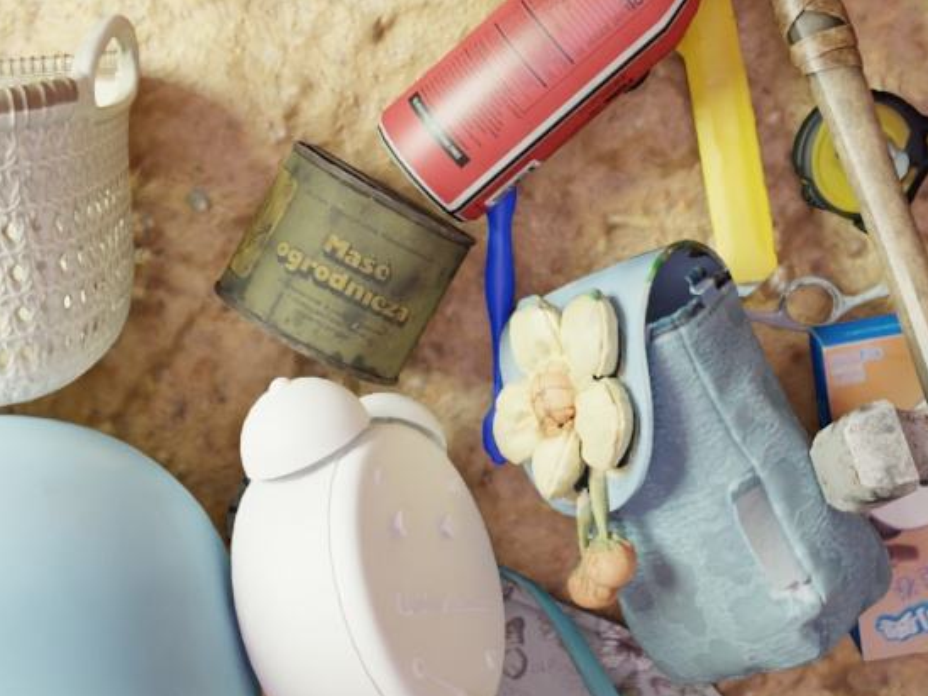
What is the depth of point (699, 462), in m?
0.595
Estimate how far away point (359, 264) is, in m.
0.633
